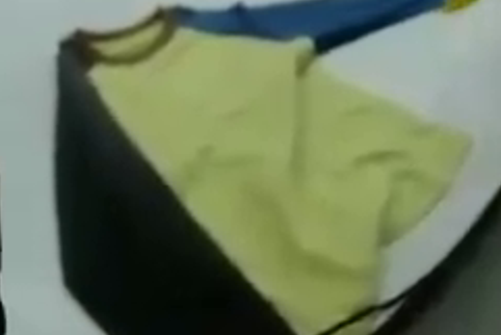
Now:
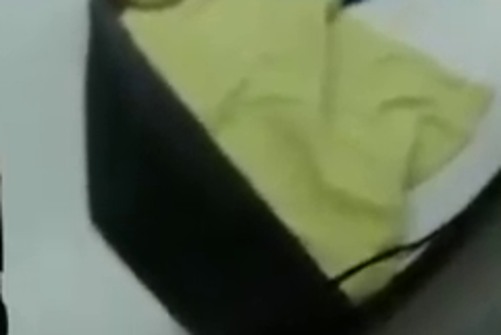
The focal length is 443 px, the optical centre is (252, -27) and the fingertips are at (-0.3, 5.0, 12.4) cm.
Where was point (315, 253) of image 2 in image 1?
[287, 316]
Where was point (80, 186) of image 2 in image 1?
[51, 244]
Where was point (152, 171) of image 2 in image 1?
[120, 234]
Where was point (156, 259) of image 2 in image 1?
[128, 321]
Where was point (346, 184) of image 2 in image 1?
[317, 245]
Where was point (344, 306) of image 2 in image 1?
out of view
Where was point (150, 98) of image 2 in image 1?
[117, 157]
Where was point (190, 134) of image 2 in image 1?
[157, 195]
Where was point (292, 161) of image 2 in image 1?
[262, 223]
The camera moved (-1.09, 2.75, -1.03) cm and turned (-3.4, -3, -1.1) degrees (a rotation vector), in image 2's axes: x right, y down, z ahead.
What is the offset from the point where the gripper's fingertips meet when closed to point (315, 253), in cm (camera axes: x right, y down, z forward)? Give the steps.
Match in image 1: (287, 316)
Lens distortion: too large to triangulate
Estimated depth ~ 24.9 cm
Right of the camera ~ 4.2 cm
Down from the camera ~ 18.6 cm
Offset = (right, down, depth) - fingertips = (4.2, 18.6, 24.9) - (-0.3, 5.0, 12.4) = (4.5, 13.6, 12.5) cm
Is that point where the fingertips would close? no
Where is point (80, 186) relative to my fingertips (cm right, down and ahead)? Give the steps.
Match in image 1: (51, 244)
Lens distortion: too large to triangulate
Estimated depth ~ 28.9 cm
Right of the camera ~ -13.0 cm
Down from the camera ~ 16.1 cm
Offset = (right, down, depth) - fingertips = (-13.0, 16.1, 28.9) - (-0.3, 5.0, 12.4) = (-12.7, 11.1, 16.5) cm
Is that point where the fingertips would close? no
